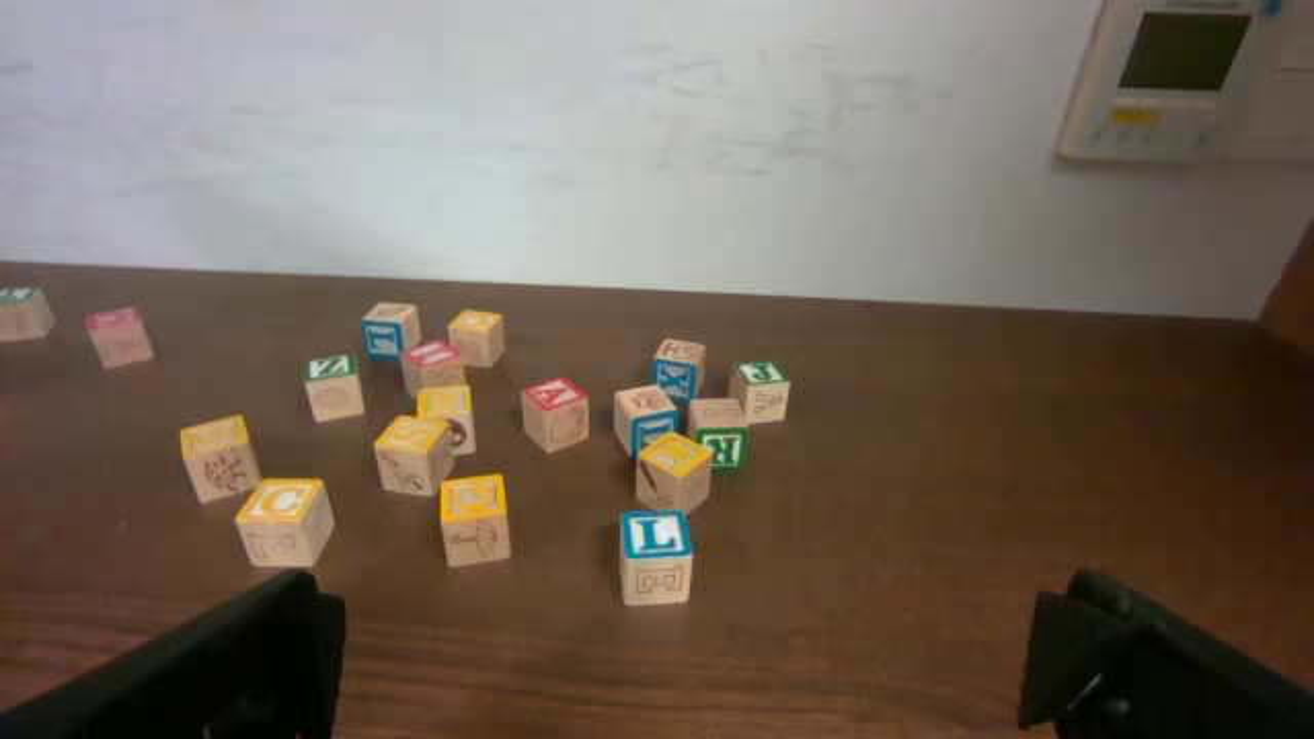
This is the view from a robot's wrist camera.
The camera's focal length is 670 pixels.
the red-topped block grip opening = 41 mm
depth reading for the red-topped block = 400 mm
